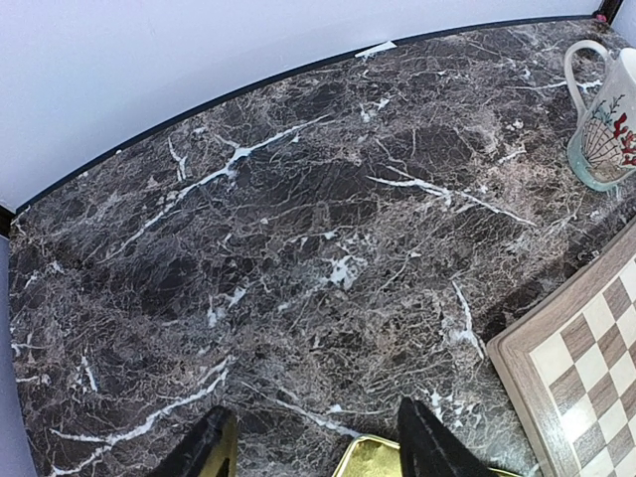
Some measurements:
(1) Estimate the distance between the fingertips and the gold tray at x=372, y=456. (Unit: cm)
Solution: 17.9 cm
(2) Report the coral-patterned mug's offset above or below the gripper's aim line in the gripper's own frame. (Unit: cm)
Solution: 6.5 cm up
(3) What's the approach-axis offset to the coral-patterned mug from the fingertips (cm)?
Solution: 20.7 cm
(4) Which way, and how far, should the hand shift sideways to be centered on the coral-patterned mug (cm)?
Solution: 27.9 cm right
